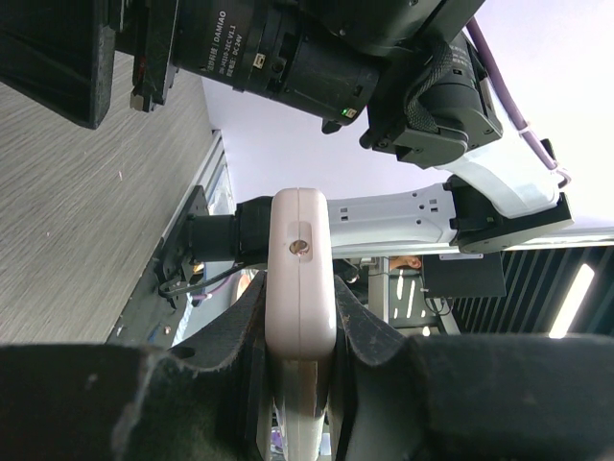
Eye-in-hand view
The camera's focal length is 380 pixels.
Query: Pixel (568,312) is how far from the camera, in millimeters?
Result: 2610 mm.
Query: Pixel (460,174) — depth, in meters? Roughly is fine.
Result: 0.31 m.
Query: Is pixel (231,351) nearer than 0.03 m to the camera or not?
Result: No.
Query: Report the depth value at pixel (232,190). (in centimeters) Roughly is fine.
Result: 82 cm.
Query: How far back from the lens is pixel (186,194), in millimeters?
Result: 519 mm.
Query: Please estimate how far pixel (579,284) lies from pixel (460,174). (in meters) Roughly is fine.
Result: 2.82 m.
